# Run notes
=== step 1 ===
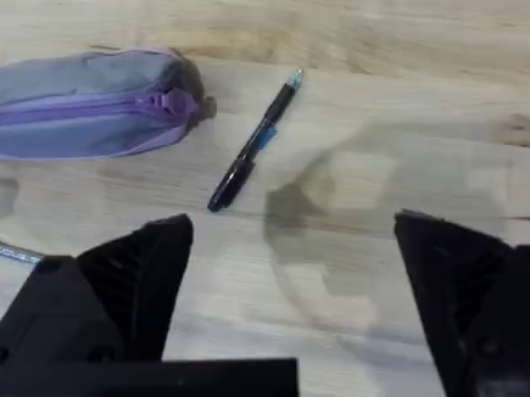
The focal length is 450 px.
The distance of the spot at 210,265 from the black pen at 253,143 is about 0.116 meters.
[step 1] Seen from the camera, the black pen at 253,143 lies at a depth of 0.383 meters.
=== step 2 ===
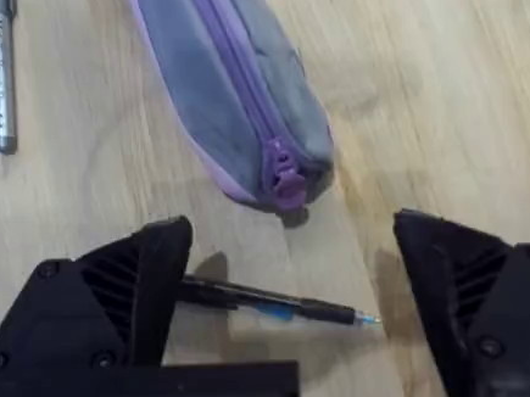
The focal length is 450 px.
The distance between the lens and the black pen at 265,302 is 0.277 meters.
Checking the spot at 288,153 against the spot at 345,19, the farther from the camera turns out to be the spot at 345,19.
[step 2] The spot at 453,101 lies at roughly 0.309 meters from the camera.
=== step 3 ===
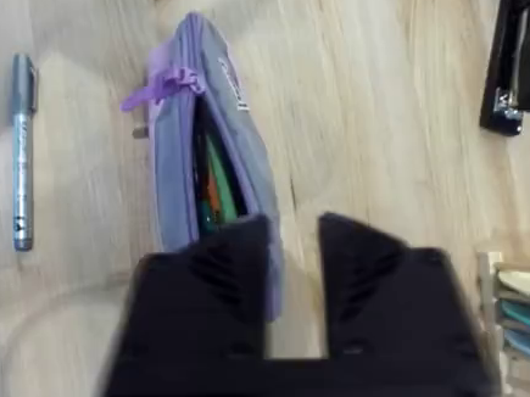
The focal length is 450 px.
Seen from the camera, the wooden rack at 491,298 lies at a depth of 0.397 meters.
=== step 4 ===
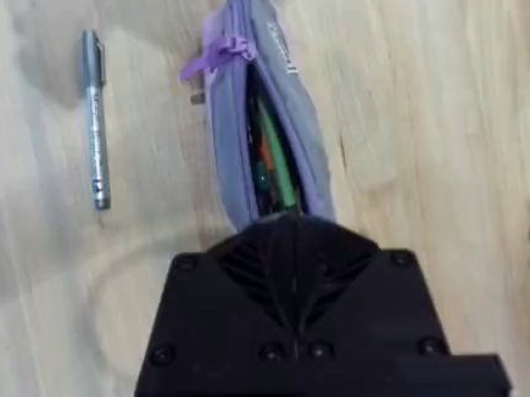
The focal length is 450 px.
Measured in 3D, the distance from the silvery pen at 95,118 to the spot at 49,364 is 0.200 meters.
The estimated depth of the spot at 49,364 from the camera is 0.369 meters.
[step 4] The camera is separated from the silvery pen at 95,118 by 0.362 meters.
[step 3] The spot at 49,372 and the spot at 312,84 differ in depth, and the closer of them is the spot at 49,372.
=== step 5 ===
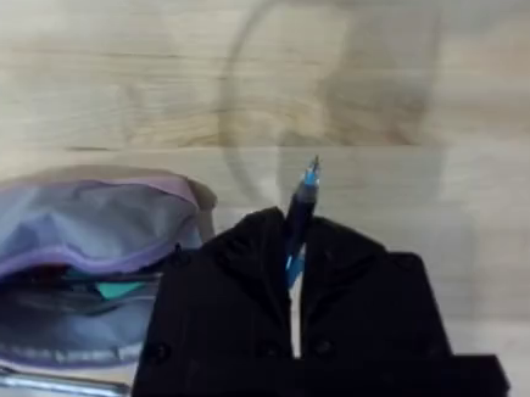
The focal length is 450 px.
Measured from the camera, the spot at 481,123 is 0.297 meters away.
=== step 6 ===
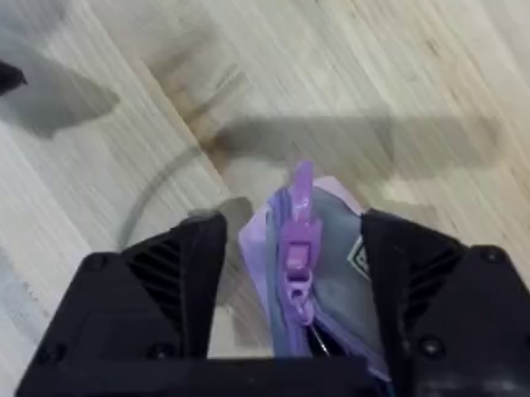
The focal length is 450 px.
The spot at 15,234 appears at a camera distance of 0.281 meters.
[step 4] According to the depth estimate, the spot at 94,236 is 0.371 meters from the camera.
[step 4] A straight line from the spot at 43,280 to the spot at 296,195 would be 0.214 meters long.
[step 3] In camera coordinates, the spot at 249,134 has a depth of 0.302 meters.
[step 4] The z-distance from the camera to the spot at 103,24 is 0.369 meters.
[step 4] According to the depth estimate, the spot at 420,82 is 0.395 meters from the camera.
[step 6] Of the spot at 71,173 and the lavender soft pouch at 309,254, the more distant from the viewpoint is the spot at 71,173.
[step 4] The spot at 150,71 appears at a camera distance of 0.373 meters.
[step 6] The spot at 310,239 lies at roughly 0.198 meters from the camera.
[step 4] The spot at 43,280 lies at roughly 0.367 meters from the camera.
